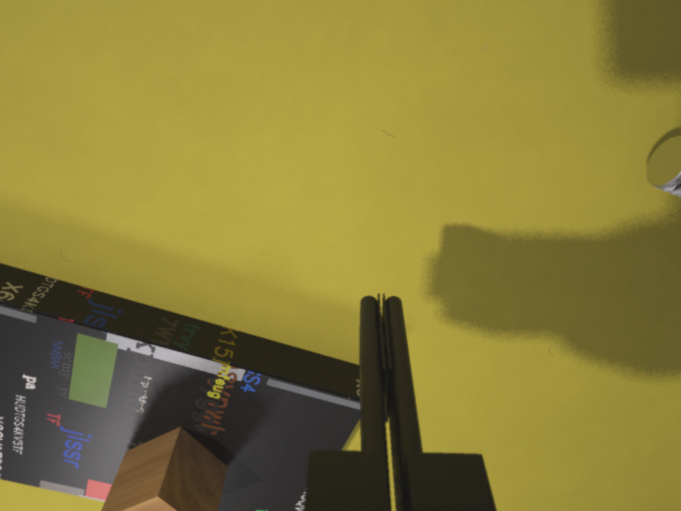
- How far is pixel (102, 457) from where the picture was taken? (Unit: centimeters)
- ~27.6cm
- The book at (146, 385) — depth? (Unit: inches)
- ~9.7in
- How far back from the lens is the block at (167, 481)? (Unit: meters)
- ~0.239m
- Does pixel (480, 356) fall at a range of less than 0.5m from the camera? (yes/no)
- yes
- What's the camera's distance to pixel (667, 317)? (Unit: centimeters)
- ~25.2cm
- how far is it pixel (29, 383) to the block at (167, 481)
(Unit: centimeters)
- ~8.2cm
